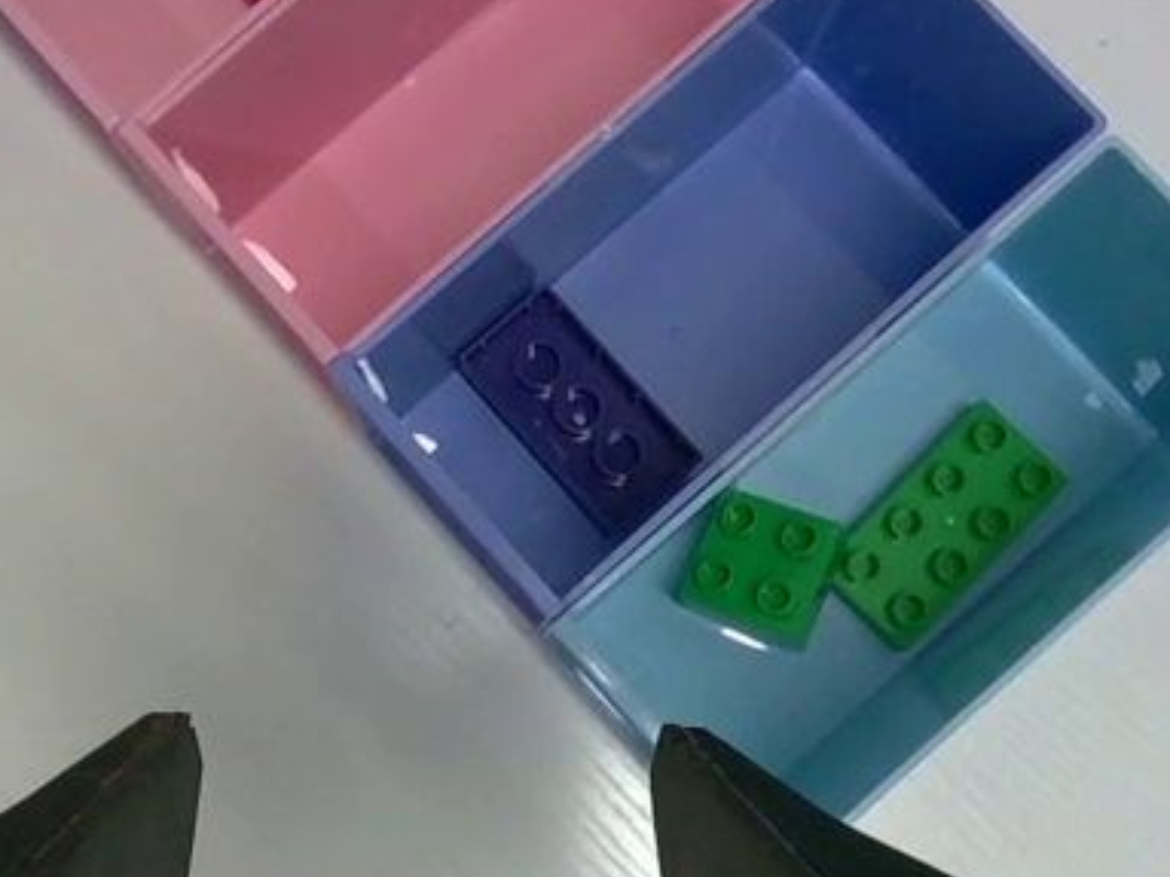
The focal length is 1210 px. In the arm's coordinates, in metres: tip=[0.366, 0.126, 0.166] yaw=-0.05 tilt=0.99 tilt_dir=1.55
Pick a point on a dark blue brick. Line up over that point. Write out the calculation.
Dark blue brick: pixel (578, 407)
Where the gripper would land: (452, 749)
Offset right in the picture ≈ 0.036 m
Offset up in the picture ≈ 0.091 m
Picture right, in the arm's axes = (cos(yaw), sin(yaw)) = (cos(-0.05), sin(-0.05)) = (0.999, -0.050)
Picture up, in the arm's axes = (-sin(yaw), cos(yaw)) = (0.050, 0.999)
Move = offset right × picture right + offset up × picture up = 0.036 × (0.999, -0.050) + 0.091 × (0.050, 0.999) = (0.041, 0.089) m
Goal = tip + move = (0.366, 0.126) + (0.041, 0.089) = (0.407, 0.215) m
Length of the move = √(0.041² + 0.089²) = 0.098 m
Lined up already (within 0.02 m)? 0.098 ≥ 0.02, so no
